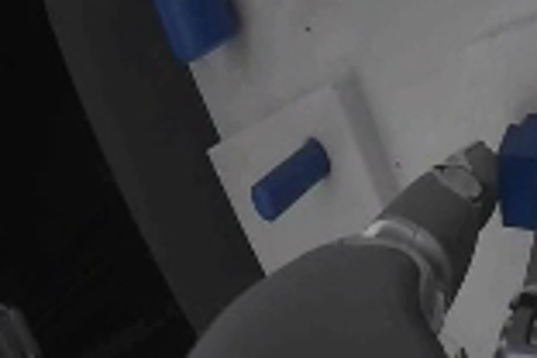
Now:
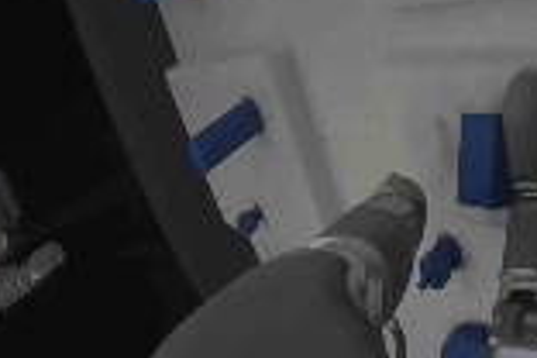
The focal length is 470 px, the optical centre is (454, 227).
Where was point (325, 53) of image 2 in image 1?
[399, 63]
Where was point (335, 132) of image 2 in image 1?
[413, 155]
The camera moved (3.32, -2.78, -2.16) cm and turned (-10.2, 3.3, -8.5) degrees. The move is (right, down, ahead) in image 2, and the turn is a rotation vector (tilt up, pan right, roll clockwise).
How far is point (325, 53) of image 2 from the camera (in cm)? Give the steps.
Same point in image 1: (399, 63)
Lens distortion: too large to triangulate
Depth ≈ 19.1 cm
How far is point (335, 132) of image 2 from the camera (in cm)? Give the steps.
Same point in image 1: (413, 155)
Lens distortion: too large to triangulate
Depth ≈ 21.6 cm
